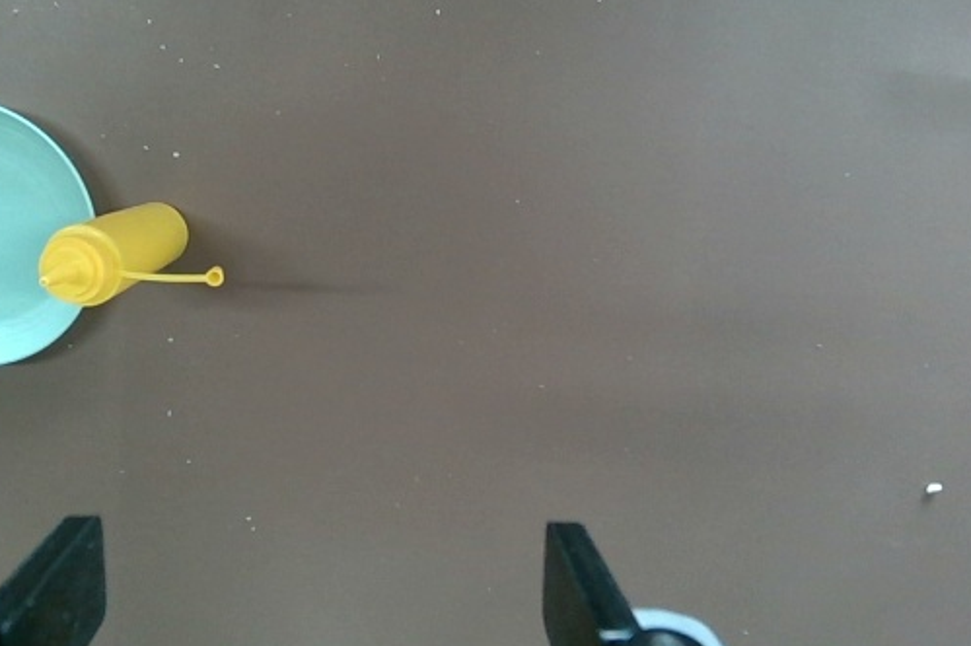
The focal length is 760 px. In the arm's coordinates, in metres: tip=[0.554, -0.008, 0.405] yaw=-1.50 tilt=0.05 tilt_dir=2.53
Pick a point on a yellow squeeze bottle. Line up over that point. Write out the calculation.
Yellow squeeze bottle: pixel (96, 259)
Where the gripper would land: (379, 258)
Gap right in the image ~ -0.155 m
Gap up in the image ~ 0.023 m
Image right, in the arm's axes = (cos(yaw), sin(yaw)) = (cos(-1.50), sin(-1.50)) = (0.071, -0.997)
Image up, in the arm's axes = (-sin(yaw), cos(yaw)) = (0.997, 0.071)
Move = gap right * image right + gap up * image up = -0.155 * (0.071, -0.997) + 0.023 * (0.997, 0.071) = (0.012, 0.156) m
New position = tip + move = (0.554, -0.008) + (0.012, 0.156) = (0.566, 0.148) m
Distance to move = sqrt(0.012**2 + 0.156**2) = 0.156 m
Lined up before the move (within 0.02 m)? 0.156 >= 0.02, so no
